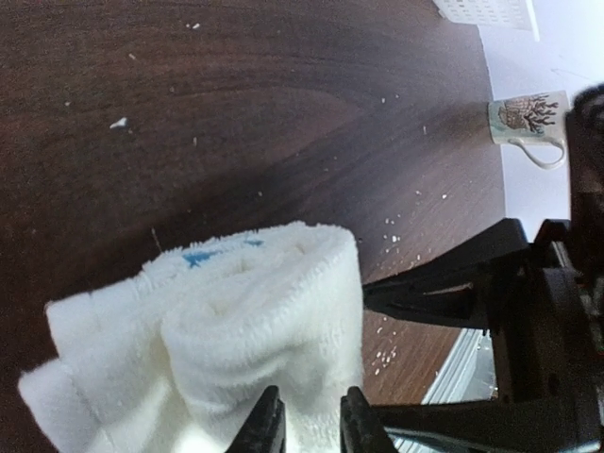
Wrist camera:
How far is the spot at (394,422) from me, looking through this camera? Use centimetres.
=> Roughly 9.2cm from the viewpoint.
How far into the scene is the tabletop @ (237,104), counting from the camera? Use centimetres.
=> 11.2cm or so.
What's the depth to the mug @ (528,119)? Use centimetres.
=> About 39.0cm from the camera.
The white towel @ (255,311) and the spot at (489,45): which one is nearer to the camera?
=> It's the white towel @ (255,311).
